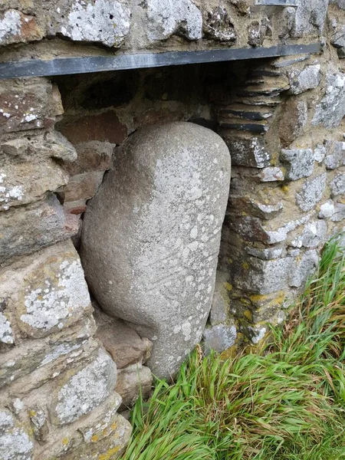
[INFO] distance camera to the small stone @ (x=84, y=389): 235.7 cm
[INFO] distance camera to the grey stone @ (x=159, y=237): 269.0 cm
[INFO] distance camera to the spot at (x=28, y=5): 192.9 cm
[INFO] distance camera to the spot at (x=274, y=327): 333.1 cm
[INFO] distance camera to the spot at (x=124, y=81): 269.0 cm
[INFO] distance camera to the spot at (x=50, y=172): 210.0 cm
